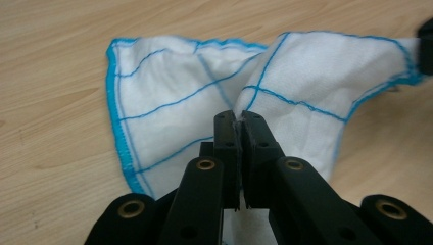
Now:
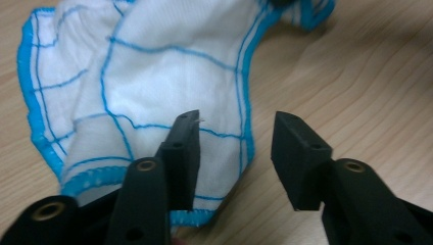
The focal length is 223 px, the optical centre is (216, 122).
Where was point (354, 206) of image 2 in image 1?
on the gripper
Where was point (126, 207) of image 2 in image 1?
on the gripper
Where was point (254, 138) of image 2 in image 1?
hidden
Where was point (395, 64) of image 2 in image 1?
[420, 138]
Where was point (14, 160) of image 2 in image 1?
[90, 174]
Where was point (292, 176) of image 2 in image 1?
on the gripper
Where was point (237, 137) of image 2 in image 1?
hidden
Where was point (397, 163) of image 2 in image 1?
hidden
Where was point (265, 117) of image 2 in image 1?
hidden
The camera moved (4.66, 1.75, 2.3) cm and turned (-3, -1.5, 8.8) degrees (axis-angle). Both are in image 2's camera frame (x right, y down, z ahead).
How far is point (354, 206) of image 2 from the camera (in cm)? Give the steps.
Same point in image 1: it moves with the camera, so can't triangulate
Estimated depth ≈ 5.3 cm
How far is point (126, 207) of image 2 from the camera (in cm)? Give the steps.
Same point in image 1: it moves with the camera, so can't triangulate
Estimated depth ≈ 5.3 cm
